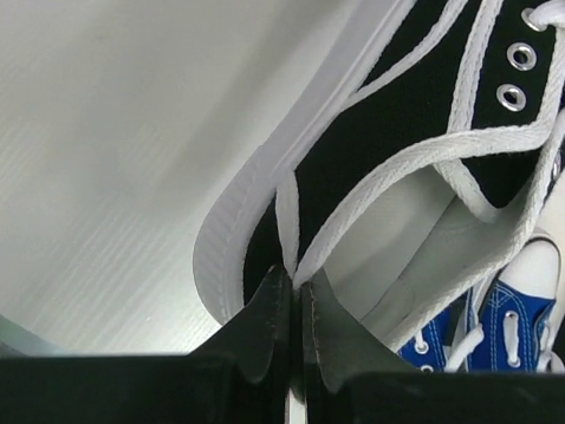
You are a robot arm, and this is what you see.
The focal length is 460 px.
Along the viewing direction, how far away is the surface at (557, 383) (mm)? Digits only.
32
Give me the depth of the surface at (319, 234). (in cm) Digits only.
12.4
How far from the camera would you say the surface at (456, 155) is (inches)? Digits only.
4.9
